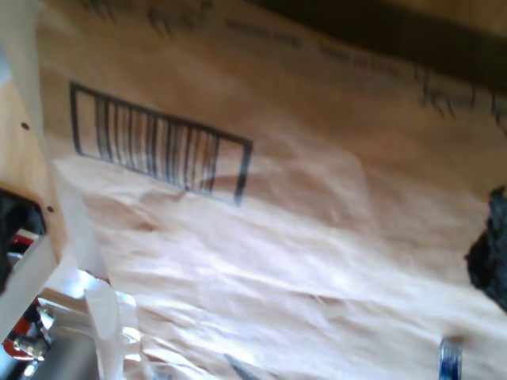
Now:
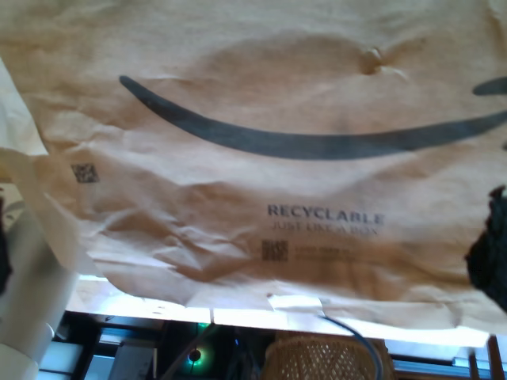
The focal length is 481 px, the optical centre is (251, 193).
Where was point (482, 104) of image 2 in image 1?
out of view
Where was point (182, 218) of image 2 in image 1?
out of view
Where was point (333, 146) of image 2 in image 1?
out of view
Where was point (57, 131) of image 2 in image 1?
[155, 354]
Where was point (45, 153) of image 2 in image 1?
[137, 359]
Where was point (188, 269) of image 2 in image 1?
out of view
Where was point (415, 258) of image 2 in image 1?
out of view
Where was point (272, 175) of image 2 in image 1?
out of view
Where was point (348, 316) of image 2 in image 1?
out of view
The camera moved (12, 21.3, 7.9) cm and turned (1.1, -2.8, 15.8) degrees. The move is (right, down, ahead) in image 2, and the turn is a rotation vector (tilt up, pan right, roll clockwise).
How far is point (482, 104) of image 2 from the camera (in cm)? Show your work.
Same point in image 1: out of view, so can't triangulate
Depth by eye: about 28.7 cm
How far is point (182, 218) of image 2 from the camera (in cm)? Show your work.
Same point in image 1: out of view, so can't triangulate
Depth by eye: about 40.5 cm
